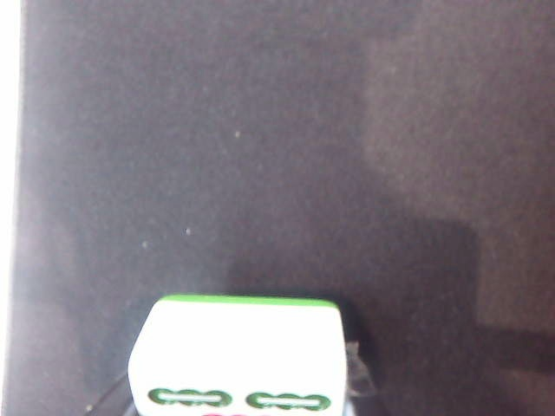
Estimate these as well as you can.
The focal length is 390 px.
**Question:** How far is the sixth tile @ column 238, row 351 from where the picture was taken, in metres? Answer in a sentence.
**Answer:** The camera sees the sixth tile @ column 238, row 351 at a depth of 0.081 metres.

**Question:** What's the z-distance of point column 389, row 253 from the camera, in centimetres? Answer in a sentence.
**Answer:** Along the camera's viewing axis, point column 389, row 253 is 10.7 centimetres out.

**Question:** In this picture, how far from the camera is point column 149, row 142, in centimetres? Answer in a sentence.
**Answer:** Seen from the camera, point column 149, row 142 lies at a depth of 11.6 centimetres.

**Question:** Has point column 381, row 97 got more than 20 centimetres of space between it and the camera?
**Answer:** No.

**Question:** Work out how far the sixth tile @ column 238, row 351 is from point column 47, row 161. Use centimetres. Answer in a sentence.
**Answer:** The distance separating the sixth tile @ column 238, row 351 and point column 47, row 161 is roughly 8.9 centimetres.

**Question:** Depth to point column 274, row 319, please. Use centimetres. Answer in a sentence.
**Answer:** The camera sees point column 274, row 319 at a depth of 8.8 centimetres.

